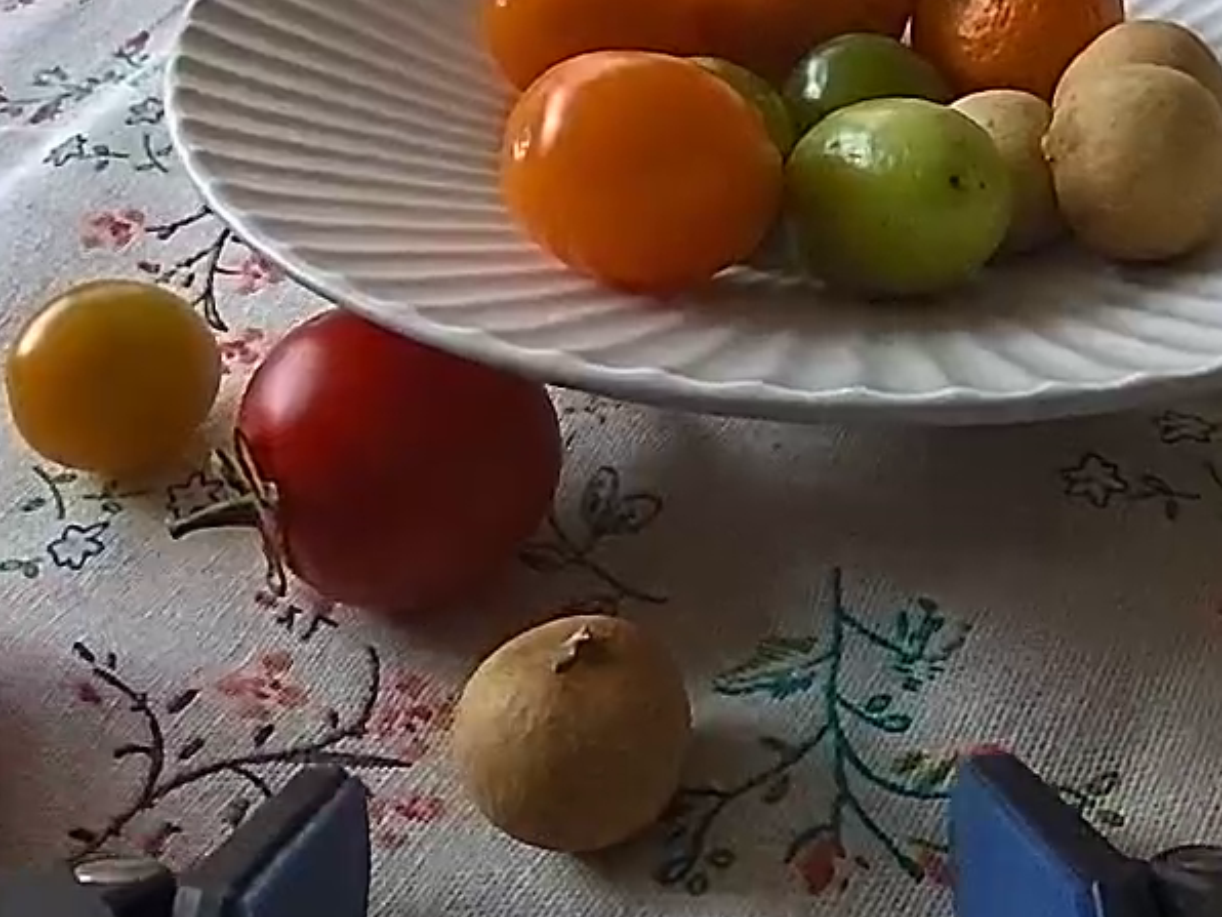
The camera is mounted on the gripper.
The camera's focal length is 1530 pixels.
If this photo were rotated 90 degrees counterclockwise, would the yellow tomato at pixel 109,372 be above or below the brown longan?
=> Below.
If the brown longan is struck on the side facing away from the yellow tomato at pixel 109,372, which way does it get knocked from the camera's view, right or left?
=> Left.
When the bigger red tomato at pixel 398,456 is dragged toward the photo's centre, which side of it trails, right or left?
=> Left.
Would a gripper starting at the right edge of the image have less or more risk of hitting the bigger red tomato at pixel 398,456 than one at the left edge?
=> Less.
